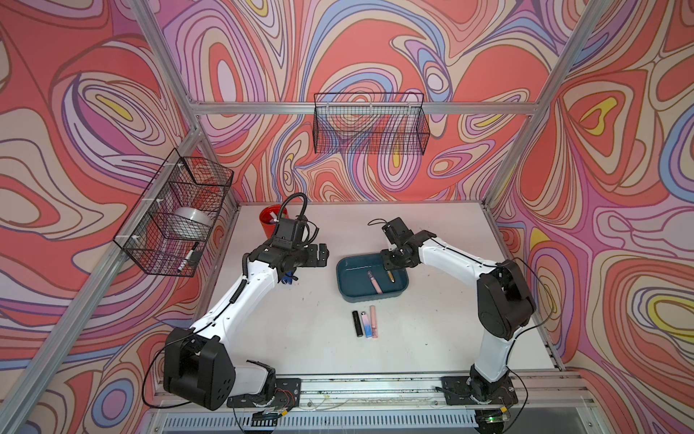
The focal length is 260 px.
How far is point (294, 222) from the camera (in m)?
0.63
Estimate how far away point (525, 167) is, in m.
1.02
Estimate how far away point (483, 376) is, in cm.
64.1
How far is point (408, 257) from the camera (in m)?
0.69
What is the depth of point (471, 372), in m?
0.69
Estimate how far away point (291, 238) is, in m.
0.63
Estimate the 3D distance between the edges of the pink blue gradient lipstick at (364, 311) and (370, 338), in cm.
8.4
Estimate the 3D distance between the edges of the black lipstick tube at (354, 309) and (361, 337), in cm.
8.7
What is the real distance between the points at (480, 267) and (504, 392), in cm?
46.5
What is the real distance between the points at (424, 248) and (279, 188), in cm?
78.7
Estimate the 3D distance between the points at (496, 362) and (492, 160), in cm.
81.9
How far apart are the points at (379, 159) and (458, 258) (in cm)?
64.3
